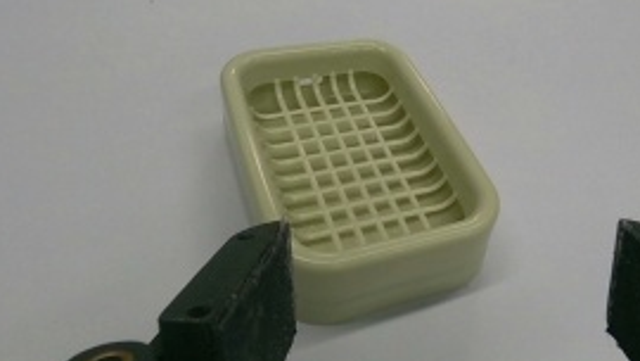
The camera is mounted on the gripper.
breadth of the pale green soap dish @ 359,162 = 8.5cm
